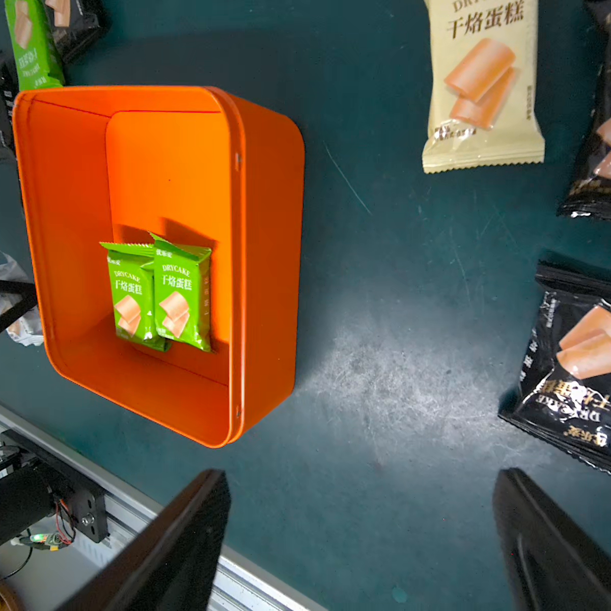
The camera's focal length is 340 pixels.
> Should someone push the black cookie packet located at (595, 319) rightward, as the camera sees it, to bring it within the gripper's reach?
no
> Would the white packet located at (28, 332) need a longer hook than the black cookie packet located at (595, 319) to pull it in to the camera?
yes
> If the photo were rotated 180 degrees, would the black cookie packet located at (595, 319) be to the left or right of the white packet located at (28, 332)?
left
